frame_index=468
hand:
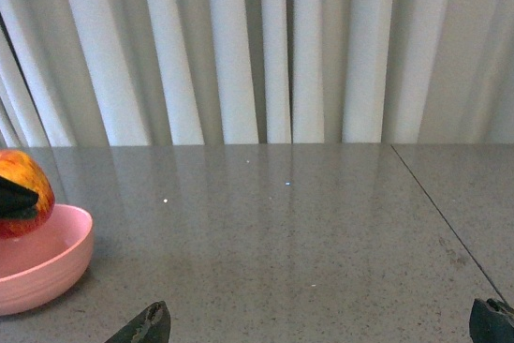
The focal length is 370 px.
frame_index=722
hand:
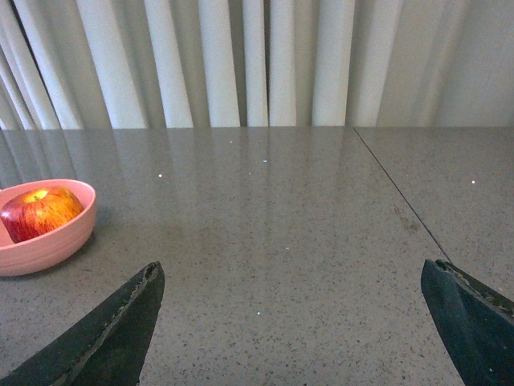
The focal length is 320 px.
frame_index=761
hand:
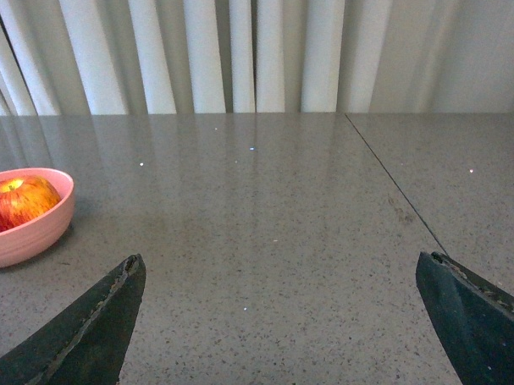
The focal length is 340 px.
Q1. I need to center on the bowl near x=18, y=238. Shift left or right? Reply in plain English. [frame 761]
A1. Relative to the gripper, the bowl near x=18, y=238 is on the left.

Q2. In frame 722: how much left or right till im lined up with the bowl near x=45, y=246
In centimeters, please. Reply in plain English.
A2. Laterally, the bowl near x=45, y=246 lies away from the gripper tips by 20.2 centimetres left.

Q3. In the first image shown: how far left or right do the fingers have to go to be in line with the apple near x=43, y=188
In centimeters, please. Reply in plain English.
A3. Measured sideways from the fingers, the position of the apple near x=43, y=188 is 18.9 centimetres left.

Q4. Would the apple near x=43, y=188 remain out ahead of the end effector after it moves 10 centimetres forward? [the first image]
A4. yes

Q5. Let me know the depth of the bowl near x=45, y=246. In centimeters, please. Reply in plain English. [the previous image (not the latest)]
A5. The bowl near x=45, y=246 has a depth from the camera of 28.9 centimetres.

